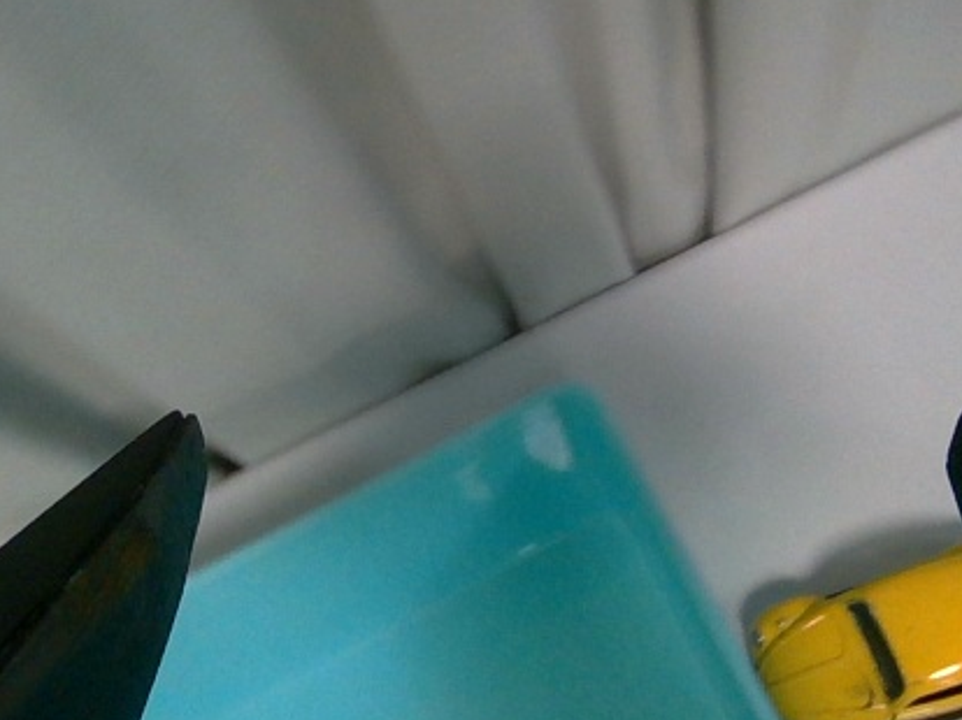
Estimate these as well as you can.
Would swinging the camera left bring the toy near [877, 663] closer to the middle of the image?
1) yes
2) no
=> 2
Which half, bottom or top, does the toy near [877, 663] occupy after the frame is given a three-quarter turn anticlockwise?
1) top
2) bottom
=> 2
